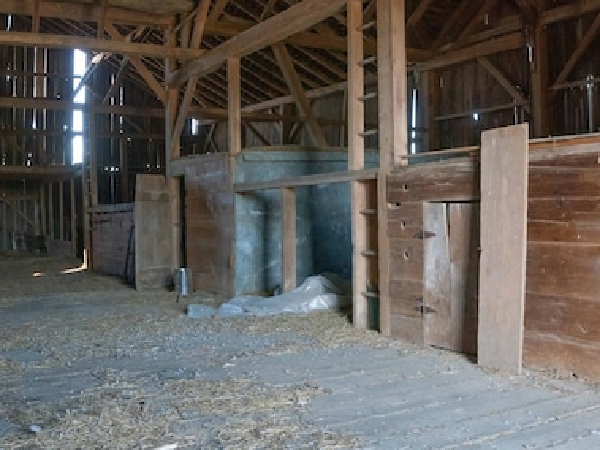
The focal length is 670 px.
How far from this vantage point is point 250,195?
8.82 metres

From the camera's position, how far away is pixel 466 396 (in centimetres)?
388

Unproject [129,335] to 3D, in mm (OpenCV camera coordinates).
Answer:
(-1567, 1008, 6163)

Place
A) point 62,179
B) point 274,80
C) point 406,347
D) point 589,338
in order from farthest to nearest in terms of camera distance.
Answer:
point 62,179 → point 274,80 → point 406,347 → point 589,338

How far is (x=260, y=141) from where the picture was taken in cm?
1561

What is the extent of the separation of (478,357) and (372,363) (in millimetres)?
745

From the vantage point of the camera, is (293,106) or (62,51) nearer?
(293,106)

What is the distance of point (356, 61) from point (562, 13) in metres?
4.07

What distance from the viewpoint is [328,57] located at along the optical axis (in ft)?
39.6

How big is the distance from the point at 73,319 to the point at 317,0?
167 inches

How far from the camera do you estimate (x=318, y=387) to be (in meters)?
4.14

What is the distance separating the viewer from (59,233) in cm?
1832

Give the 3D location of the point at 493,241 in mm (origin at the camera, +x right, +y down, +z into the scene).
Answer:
(1355, 116, 4662)

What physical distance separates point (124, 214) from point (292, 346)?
7062mm

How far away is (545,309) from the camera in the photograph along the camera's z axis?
14.5ft

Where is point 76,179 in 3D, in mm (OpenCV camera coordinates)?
(-5929, -1203, 17776)

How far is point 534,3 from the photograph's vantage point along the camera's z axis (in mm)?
9195

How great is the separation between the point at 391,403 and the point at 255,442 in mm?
988

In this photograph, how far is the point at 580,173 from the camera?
4197 millimetres

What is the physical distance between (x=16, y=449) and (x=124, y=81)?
16.5 m

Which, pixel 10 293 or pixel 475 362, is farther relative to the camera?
pixel 10 293

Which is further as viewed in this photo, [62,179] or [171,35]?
[62,179]

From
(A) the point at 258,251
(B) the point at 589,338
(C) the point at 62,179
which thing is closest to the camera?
(B) the point at 589,338
